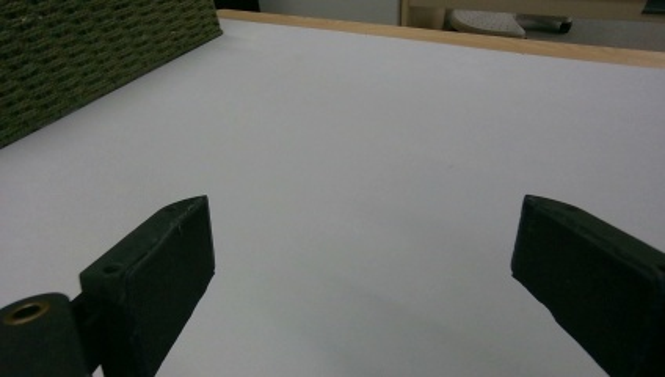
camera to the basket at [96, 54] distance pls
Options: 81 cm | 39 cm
39 cm
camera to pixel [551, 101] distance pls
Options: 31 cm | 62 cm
31 cm
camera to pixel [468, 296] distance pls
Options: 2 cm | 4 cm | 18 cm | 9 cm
18 cm
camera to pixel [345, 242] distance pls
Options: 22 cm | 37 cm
22 cm
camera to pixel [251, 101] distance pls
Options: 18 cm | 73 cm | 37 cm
37 cm
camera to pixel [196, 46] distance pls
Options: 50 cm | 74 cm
50 cm
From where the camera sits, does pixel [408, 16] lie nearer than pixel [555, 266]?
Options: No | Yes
No
